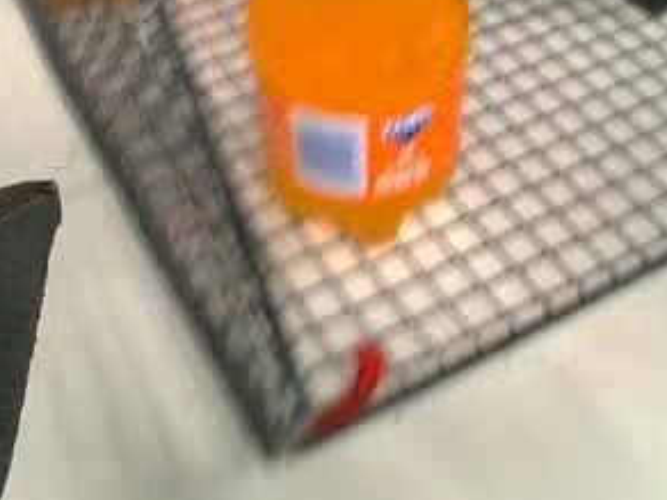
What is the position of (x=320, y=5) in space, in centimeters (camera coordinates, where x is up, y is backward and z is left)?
(5.9, -21.5, 0.3)

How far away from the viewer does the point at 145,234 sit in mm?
290

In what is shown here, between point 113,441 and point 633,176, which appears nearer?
point 113,441

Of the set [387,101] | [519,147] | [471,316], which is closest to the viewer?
[387,101]

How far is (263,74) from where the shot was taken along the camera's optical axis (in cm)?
24.0

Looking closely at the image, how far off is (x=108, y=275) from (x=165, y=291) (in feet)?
0.066

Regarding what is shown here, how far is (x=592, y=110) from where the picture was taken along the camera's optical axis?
0.325 meters

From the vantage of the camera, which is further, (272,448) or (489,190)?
(489,190)

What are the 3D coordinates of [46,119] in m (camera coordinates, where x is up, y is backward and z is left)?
(0.048, -0.329, 0.107)

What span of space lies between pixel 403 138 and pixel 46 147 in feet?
0.470

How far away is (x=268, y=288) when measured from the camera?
6.66 inches

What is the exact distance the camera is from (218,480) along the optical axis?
24.2 cm

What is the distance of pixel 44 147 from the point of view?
31.9cm

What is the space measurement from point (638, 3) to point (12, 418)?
0.334 m

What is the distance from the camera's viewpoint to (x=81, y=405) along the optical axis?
0.255 metres

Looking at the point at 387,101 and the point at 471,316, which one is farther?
the point at 471,316

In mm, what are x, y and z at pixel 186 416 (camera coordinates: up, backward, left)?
(-45, -253, 41)

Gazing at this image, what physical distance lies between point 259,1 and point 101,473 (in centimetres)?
13.0

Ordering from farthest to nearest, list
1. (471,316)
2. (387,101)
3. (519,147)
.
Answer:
1. (519,147)
2. (471,316)
3. (387,101)

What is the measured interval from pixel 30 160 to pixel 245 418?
0.130 meters

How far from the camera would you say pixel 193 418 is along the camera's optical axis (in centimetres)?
25.2

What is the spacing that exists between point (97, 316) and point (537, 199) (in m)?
0.144

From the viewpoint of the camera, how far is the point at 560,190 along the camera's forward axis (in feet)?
0.991
